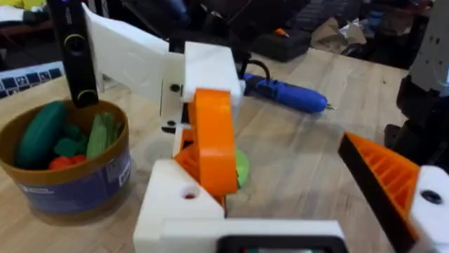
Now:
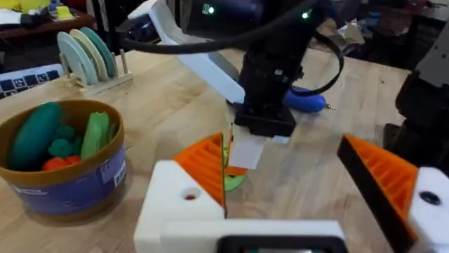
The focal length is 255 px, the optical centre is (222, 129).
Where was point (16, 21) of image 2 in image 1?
[19, 18]
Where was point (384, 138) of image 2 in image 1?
[384, 139]
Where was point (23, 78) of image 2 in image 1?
[25, 76]
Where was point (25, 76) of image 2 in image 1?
[27, 74]
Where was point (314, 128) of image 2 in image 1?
[316, 128]
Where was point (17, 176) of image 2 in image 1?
[23, 174]
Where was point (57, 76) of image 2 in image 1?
[59, 74]
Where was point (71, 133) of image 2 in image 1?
[76, 132]
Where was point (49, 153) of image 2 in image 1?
[55, 152]
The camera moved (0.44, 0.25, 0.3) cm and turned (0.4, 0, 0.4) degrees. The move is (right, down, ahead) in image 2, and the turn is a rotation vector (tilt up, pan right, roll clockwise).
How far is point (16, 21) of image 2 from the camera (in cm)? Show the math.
In image 1: (19, 18)
Lens distortion: small
With the camera's turn undone = (19, 18) rotated by (-0.4, 0, -0.4) degrees = (19, 22)
Parallax in x = 19 - 16 = 3 px, too small to triangulate
Depth ≈ 114.3 cm
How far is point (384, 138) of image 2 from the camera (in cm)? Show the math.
In image 1: (384, 139)
Lens distortion: small
With the camera's turn undone = (384, 139) rotated by (-0.4, 0, -0.4) degrees = (384, 140)
Parallax in y = 140 - 138 = 2 px, too small to triangulate
Depth ≈ 49.6 cm
